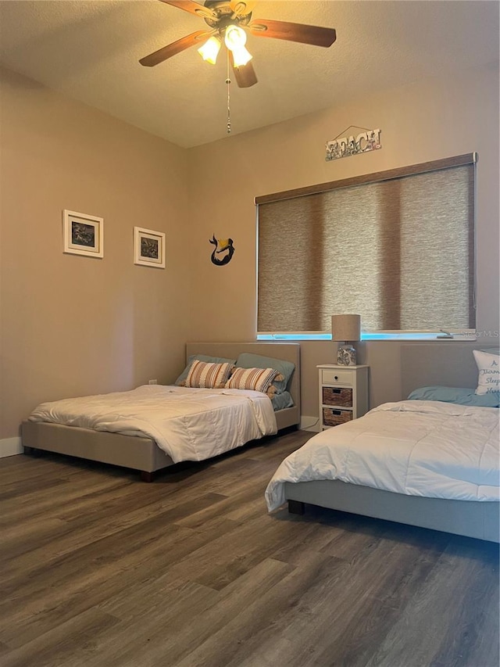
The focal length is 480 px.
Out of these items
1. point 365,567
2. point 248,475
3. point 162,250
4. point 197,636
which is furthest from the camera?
point 162,250

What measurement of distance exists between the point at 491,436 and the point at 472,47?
301 cm

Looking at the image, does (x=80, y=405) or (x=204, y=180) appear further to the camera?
(x=204, y=180)

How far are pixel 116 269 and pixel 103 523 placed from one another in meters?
2.92

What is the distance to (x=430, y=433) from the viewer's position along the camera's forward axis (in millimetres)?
2514

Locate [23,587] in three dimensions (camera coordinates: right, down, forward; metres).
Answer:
(-0.87, 0.98, 1.86)

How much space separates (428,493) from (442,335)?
7.25 feet

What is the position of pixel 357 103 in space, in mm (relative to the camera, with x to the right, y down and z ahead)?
(1011, -2162, 4551)

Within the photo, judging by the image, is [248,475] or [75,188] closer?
[248,475]

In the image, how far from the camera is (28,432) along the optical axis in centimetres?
394

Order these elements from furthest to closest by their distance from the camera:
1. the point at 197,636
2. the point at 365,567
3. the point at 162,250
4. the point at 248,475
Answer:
the point at 162,250, the point at 248,475, the point at 365,567, the point at 197,636

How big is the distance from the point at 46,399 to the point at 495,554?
11.7 ft

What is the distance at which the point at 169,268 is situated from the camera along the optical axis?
18.1 ft

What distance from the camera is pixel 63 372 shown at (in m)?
4.34

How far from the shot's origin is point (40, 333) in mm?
4164

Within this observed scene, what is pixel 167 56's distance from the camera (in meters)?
3.06

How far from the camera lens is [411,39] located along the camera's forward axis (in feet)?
11.7

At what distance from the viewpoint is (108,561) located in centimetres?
208

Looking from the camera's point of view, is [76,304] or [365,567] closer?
[365,567]

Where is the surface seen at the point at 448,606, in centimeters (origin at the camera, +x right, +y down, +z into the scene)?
(70, 96, 170)

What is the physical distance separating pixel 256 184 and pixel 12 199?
2436 millimetres

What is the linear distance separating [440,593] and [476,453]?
0.66 metres

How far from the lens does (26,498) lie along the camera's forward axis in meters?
2.89
